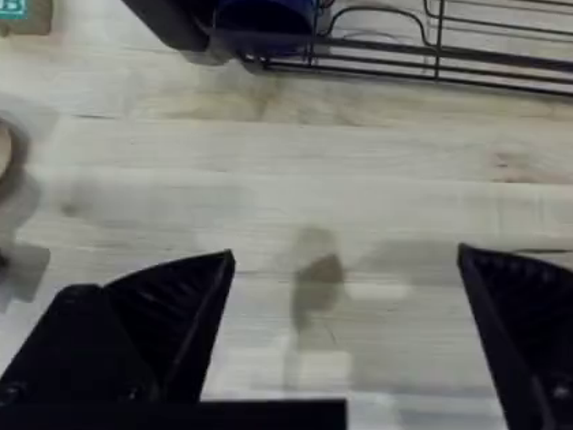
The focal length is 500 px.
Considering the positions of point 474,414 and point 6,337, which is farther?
point 6,337

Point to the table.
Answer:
[444, 180]

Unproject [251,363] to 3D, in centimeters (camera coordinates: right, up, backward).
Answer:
(-2.8, -12.5, -42.5)

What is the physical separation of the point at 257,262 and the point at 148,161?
133mm

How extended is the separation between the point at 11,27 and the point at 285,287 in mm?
340

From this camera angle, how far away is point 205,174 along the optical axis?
45.1 centimetres

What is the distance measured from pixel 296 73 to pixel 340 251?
0.17 metres

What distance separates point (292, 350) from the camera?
0.42m

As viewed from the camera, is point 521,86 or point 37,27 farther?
point 37,27

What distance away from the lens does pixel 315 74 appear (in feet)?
1.48

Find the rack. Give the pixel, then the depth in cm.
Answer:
[512, 37], 43.7 cm

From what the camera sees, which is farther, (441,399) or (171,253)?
(171,253)

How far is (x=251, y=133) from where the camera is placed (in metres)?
0.45

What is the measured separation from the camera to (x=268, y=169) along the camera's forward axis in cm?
44.5

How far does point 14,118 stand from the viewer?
0.48 metres

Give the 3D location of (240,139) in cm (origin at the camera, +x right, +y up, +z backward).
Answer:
(-4.0, 6.7, -45.1)

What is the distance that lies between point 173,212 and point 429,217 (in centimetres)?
22.3

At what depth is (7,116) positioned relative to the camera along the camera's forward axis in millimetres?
478

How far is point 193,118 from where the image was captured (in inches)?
18.07
